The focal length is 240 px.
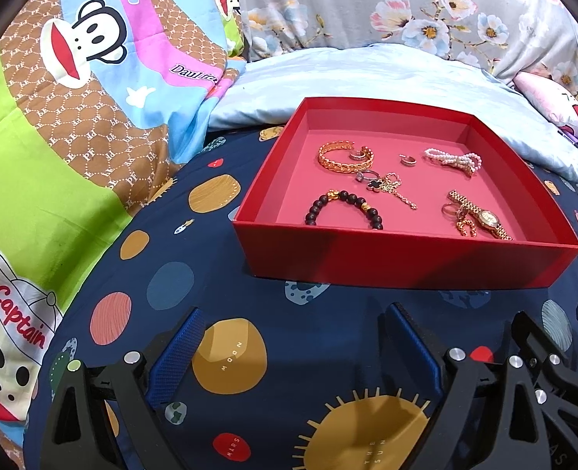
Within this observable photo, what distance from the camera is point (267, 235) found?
0.384ft

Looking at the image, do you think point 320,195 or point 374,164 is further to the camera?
point 374,164

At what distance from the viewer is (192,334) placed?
3.71 inches

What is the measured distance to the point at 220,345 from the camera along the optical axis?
0.400 ft

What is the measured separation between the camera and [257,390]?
0.337 feet

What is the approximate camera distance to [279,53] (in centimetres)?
86.1

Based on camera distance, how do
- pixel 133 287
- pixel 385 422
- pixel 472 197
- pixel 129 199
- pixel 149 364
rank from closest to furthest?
pixel 149 364 < pixel 385 422 < pixel 133 287 < pixel 472 197 < pixel 129 199

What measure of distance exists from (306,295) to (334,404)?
0.065 meters

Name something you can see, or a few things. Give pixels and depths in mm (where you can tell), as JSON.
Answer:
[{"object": "shallow red cardboard box", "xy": [404, 264], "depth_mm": 111}, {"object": "pale blue quilt", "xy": [370, 79], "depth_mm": 394}, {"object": "gold chain-link cuff bangle", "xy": [345, 157]}, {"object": "black clover charm", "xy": [374, 186], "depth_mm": 196}]

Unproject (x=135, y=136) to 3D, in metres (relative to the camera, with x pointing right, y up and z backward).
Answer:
(-0.228, 0.146, -0.277)

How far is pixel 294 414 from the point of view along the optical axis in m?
0.092

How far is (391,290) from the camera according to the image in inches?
5.13

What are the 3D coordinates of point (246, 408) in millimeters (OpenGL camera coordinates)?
(-22, -88, -96)

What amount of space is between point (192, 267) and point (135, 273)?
58 millimetres

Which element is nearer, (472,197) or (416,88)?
(472,197)

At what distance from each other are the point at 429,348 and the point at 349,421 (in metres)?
0.056

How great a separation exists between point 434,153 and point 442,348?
0.237 meters

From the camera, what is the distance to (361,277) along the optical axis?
0.128m
